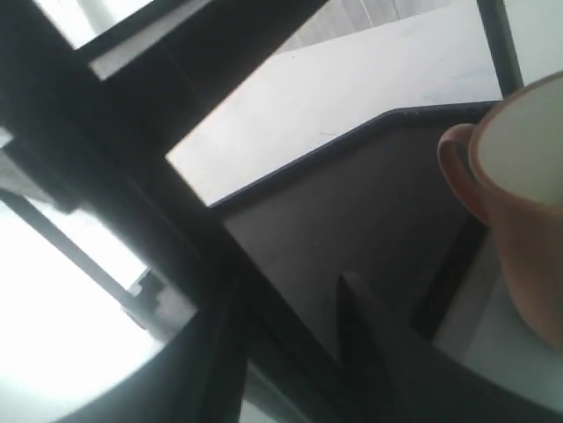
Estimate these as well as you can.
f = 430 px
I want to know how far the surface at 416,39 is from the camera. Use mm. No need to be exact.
I'd estimate 525 millimetres.
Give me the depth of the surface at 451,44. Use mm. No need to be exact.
Close to 464 millimetres.
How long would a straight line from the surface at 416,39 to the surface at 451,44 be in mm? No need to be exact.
I get 70 millimetres.
